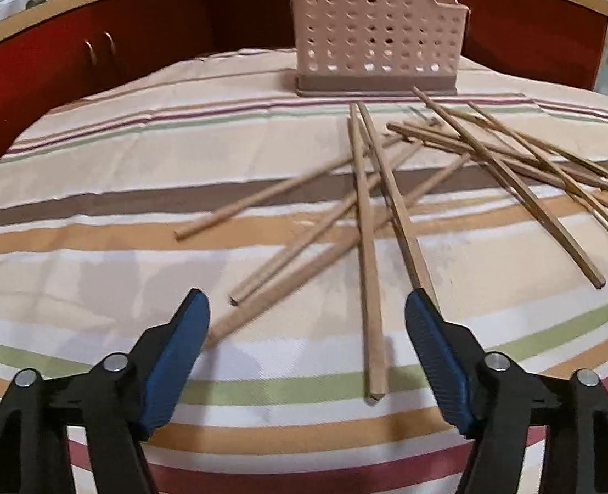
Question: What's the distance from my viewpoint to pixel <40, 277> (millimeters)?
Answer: 174 mm

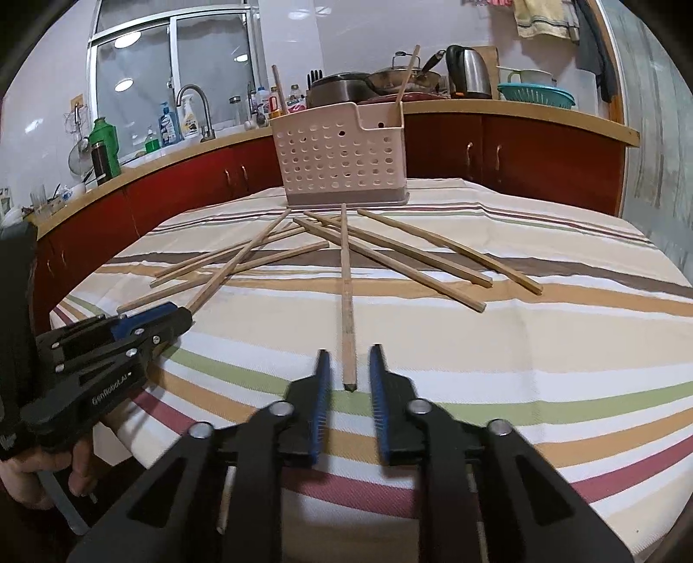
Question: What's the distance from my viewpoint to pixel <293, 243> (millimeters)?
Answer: 273 mm

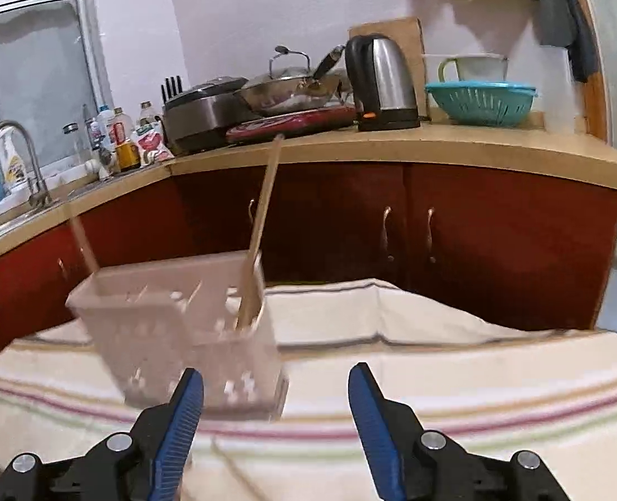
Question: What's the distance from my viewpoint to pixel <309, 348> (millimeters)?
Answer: 390 mm

